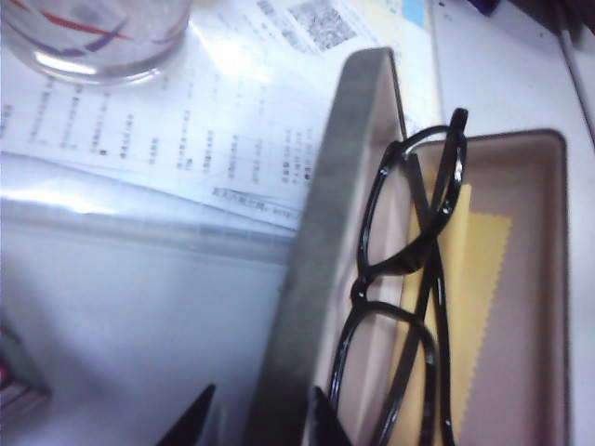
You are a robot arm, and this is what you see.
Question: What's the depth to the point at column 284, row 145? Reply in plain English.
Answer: Measured from the camera, the point at column 284, row 145 is 0.191 meters away.

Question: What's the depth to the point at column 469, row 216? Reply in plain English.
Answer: Measured from the camera, the point at column 469, row 216 is 0.183 meters away.

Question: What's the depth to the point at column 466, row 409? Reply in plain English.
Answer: Measured from the camera, the point at column 466, row 409 is 0.155 meters away.

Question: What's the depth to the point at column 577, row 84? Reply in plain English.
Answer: Measured from the camera, the point at column 577, row 84 is 0.312 meters away.

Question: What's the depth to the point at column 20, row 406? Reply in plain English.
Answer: Measured from the camera, the point at column 20, row 406 is 0.112 meters away.

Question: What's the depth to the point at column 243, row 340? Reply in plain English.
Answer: Measured from the camera, the point at column 243, row 340 is 0.159 meters away.

